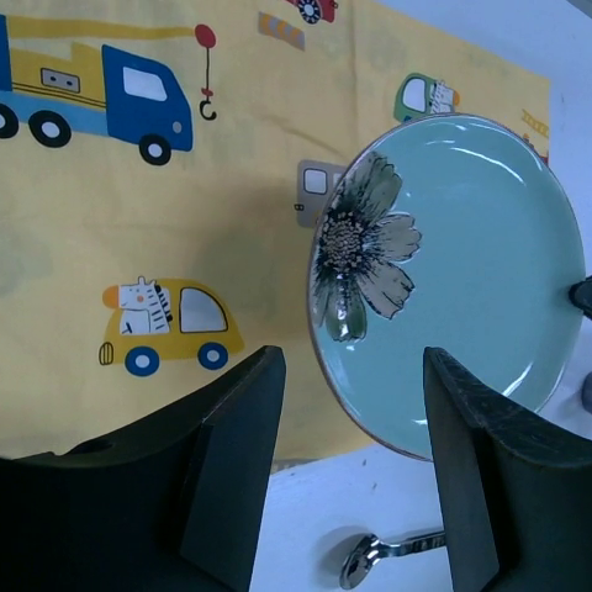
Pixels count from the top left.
- Relative to my fingertips, how far to the side is the spoon at pixel 366,561 (mm)? Use signs: + is left.
= -3
